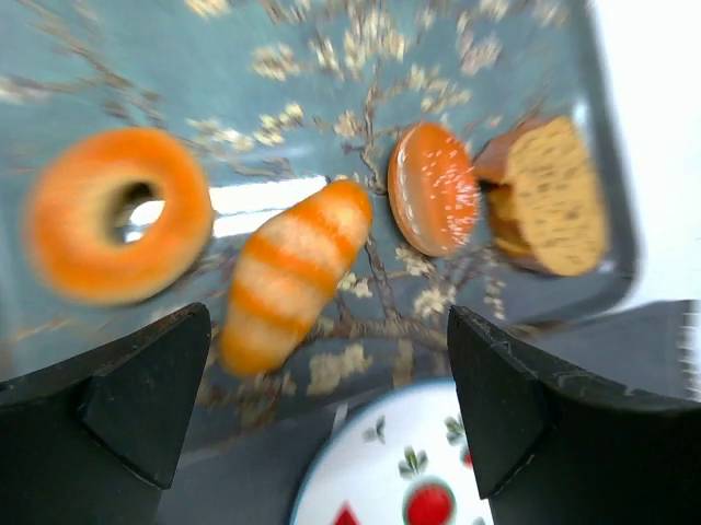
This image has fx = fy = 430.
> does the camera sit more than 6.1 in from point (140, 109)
Yes
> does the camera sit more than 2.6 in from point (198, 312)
Yes
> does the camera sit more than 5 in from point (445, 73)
Yes
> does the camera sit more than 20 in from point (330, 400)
No
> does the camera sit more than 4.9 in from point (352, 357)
Yes
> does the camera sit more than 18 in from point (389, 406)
No
